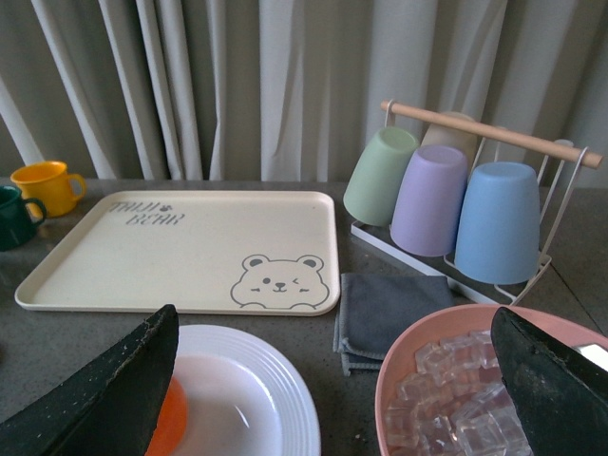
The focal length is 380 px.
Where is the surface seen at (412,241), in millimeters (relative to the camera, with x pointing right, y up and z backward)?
(118, -10, -412)

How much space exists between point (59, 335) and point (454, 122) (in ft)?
1.604

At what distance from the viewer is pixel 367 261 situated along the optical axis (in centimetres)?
49.0

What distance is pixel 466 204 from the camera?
0.370 metres

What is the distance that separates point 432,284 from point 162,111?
1.620 feet

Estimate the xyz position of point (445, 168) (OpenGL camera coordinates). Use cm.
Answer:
(13.5, 6.1, -36.3)

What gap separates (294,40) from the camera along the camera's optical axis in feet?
1.726

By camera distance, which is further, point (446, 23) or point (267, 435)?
point (446, 23)

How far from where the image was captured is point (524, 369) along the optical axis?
86 millimetres

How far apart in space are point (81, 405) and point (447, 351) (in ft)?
0.887

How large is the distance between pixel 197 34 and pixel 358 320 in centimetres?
47.8

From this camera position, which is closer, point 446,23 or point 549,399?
point 549,399

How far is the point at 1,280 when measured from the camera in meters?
0.469

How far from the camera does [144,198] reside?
640 mm

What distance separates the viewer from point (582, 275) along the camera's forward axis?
1.539ft

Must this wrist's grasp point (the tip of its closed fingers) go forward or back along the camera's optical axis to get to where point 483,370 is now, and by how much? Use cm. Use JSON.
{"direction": "forward", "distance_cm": 18.4}

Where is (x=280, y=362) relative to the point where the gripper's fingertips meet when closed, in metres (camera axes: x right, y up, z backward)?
(-0.028, -0.088, -0.220)

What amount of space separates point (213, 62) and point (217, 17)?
0.065 metres

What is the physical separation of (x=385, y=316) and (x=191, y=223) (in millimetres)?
329

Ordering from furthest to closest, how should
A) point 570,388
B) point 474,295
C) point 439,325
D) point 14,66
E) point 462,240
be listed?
point 14,66 → point 474,295 → point 462,240 → point 439,325 → point 570,388

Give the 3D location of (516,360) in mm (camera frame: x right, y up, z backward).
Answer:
(50, -30, -89)

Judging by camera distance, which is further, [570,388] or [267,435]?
[267,435]

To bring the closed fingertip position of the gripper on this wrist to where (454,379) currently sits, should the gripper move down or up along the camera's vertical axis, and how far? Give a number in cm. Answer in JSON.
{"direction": "down", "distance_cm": 8.7}

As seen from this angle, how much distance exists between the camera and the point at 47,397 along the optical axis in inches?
2.62

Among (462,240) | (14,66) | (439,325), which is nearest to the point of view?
(439,325)

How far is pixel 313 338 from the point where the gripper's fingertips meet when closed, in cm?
30.0

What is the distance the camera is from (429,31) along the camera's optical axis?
50.8 cm
